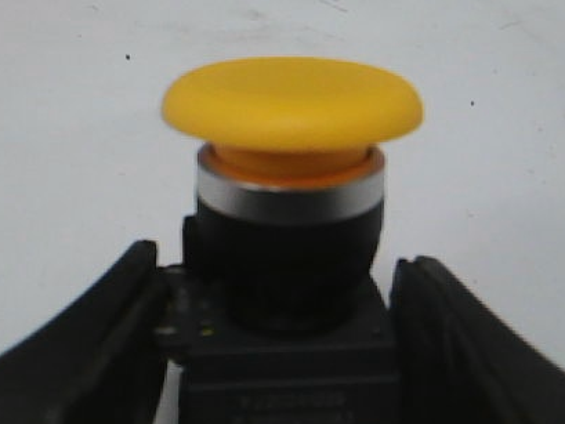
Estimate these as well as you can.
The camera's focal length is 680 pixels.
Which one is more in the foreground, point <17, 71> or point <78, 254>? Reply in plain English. That's point <78, 254>.
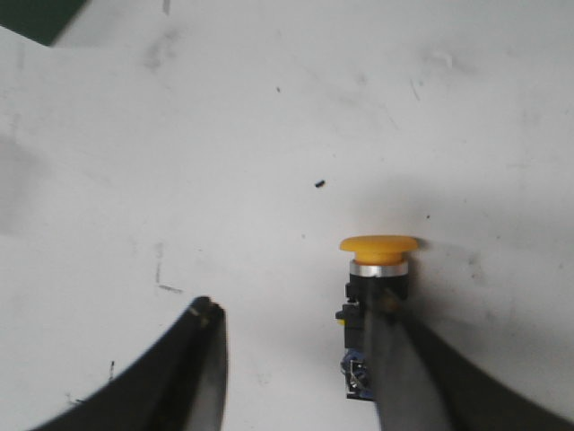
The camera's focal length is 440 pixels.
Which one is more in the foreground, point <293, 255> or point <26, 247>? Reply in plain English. That's point <293, 255>.
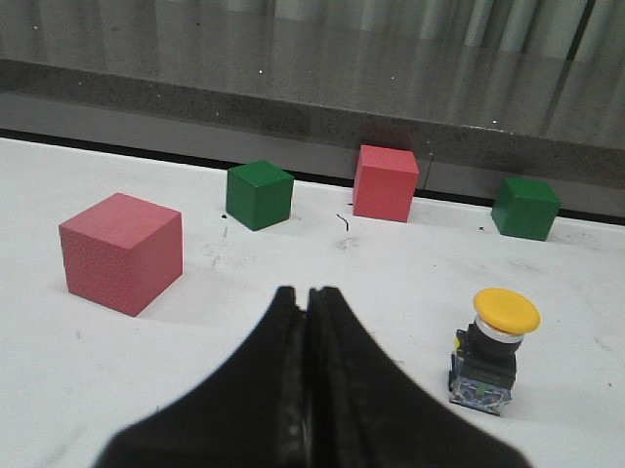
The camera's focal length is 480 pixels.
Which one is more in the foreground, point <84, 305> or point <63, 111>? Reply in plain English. That's point <84, 305>.
